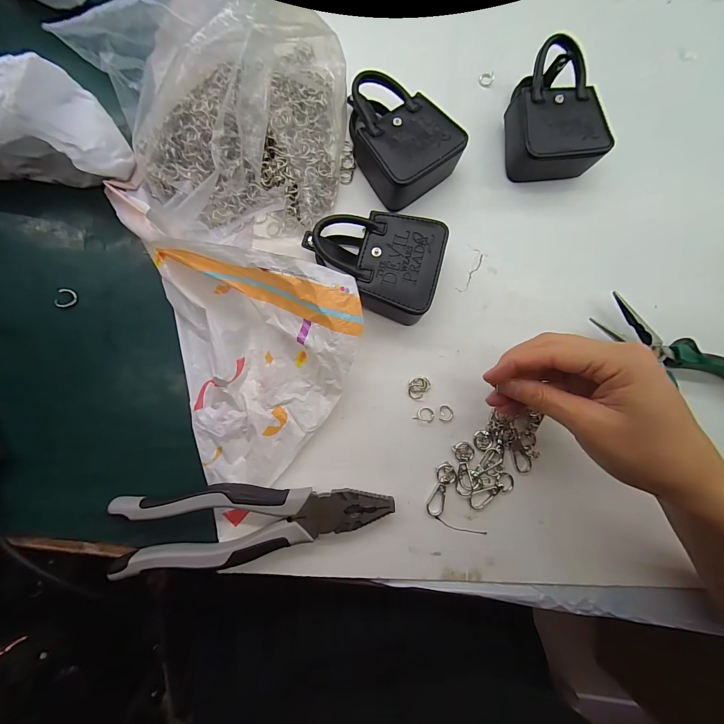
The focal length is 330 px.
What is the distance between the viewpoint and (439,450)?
0.267 m

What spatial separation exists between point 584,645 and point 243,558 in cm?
132.8

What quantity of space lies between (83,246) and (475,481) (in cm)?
37.0

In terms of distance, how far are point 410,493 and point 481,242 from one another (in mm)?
221

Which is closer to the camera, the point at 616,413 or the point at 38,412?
the point at 616,413

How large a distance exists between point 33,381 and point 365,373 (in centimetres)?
25.6

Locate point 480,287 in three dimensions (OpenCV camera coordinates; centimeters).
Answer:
(10.3, -6.4, 28.8)

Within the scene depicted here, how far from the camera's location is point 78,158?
0.238 metres

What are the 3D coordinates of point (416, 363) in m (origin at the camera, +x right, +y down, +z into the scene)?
(0.045, 0.001, 0.276)

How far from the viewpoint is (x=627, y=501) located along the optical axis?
27.0 centimetres

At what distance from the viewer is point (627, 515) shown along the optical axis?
0.269 metres

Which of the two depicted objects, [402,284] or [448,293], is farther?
[448,293]

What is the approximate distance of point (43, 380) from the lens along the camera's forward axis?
25.8cm

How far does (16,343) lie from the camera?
9.93 inches

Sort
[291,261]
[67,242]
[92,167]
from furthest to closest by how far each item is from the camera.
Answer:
[67,242]
[92,167]
[291,261]

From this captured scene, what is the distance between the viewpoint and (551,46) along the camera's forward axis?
0.272 meters

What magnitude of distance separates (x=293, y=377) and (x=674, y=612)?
0.343 metres

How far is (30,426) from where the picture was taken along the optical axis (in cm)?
25.4

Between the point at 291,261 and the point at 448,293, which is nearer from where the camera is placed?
the point at 291,261

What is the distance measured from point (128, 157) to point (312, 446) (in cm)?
27.2

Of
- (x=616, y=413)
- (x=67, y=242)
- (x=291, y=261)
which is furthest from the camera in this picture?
(x=67, y=242)

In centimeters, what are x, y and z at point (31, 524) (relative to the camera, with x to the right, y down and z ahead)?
(-24.1, 11.8, 24.3)

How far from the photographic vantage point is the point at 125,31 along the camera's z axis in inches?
10.29
